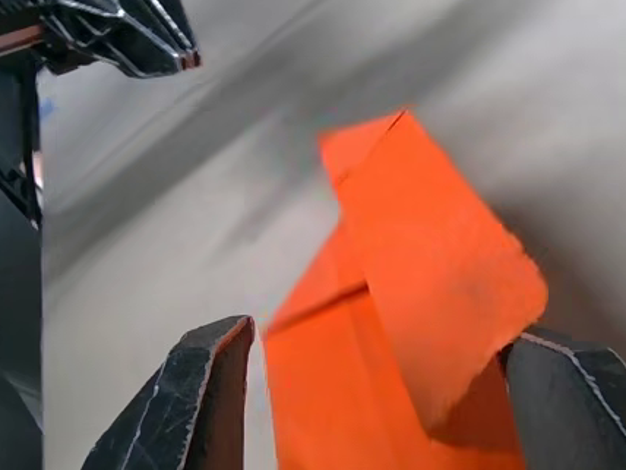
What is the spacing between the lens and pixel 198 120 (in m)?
0.296

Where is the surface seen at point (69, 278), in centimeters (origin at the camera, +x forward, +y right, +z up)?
(27.0, -11.3, -2.1)

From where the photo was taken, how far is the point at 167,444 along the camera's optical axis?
64 millimetres

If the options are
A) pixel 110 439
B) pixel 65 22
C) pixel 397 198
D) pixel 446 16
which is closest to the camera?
pixel 110 439

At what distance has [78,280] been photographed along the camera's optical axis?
26.5 centimetres

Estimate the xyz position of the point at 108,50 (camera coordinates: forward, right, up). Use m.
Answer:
(0.171, -0.059, 0.053)

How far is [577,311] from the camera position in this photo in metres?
0.121

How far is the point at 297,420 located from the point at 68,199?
225 mm

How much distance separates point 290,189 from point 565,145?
103mm

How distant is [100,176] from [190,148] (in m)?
0.067

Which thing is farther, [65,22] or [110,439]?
[65,22]

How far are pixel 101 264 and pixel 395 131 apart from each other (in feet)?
0.543

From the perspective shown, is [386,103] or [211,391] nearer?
[211,391]

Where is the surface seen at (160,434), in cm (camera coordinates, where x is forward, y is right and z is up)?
(6.6, -1.8, -2.3)

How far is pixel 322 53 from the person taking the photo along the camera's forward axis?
26.6 centimetres

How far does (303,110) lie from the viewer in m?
0.249

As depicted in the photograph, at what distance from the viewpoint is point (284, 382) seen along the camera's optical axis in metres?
0.162

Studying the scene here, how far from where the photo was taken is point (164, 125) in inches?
12.32

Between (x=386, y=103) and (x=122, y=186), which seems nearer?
(x=386, y=103)

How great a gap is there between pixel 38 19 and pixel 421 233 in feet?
0.452

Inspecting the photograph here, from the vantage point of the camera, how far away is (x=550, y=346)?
83 mm

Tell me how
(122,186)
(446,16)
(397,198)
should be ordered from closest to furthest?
(397,198)
(446,16)
(122,186)

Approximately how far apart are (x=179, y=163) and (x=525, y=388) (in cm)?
22.4
